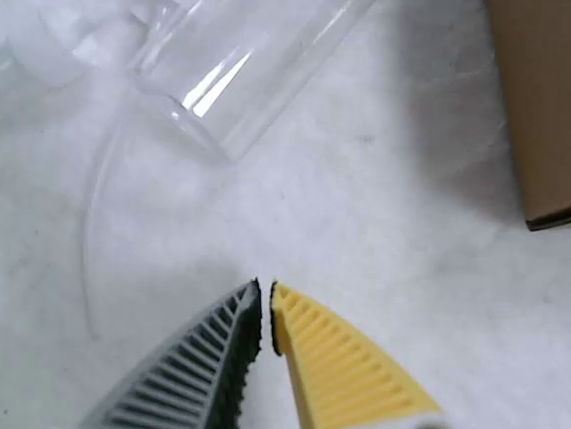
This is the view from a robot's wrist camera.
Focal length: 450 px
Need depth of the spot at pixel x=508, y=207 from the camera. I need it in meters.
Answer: 0.180 meters
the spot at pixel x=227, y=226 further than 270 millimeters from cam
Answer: no
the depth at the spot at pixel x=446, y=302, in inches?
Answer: 6.8 inches
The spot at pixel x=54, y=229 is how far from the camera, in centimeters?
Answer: 18.8 centimeters
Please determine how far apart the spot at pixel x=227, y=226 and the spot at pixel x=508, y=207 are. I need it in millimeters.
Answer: 114 millimeters
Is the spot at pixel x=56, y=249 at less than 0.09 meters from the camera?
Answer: no
